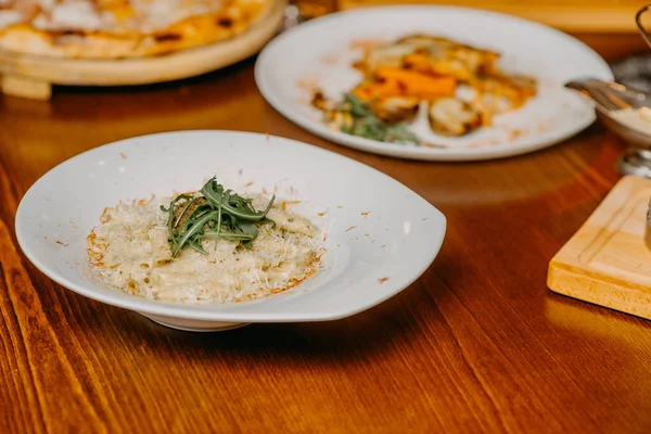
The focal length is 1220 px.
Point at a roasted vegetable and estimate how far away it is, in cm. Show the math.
Pixel: (452, 117)
Endpoints: (428, 113), (481, 120)
Size in the image = sqrt((481 - 428)**2 + (120 - 113)**2) = 53 px
Actual size ~ 4.5 cm
Distance = focal length * actual size / size in the image = 1220 * 4.5 / 53 = 103.6 cm
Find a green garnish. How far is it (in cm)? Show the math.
Pixel: (213, 218)
Endpoints: (167, 222), (268, 212)
Size in the image = sqrt((268 - 167)**2 + (222 - 212)**2) = 101 px
Actual size ~ 6.3 cm
Distance = focal length * actual size / size in the image = 1220 * 6.3 / 101 = 76.1 cm
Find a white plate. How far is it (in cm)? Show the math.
Pixel: (267, 167)
Endpoints: (23, 203), (443, 235)
Size in the image = sqrt((443 - 23)**2 + (235 - 203)**2) = 421 px
Actual size ~ 27.2 cm
Distance = focal length * actual size / size in the image = 1220 * 27.2 / 421 = 78.8 cm
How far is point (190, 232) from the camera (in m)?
0.744
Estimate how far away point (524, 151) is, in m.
0.980
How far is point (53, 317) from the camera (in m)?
0.785
